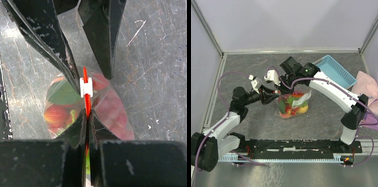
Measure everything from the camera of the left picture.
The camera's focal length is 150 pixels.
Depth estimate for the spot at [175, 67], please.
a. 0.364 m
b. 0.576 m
a
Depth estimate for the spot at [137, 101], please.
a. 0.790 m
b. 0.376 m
b
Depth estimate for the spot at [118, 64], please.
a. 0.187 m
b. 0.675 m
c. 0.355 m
c
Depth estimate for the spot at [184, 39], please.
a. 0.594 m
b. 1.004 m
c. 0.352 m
c
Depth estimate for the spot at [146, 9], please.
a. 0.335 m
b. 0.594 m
a
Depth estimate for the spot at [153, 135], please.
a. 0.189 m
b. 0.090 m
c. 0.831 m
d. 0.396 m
d
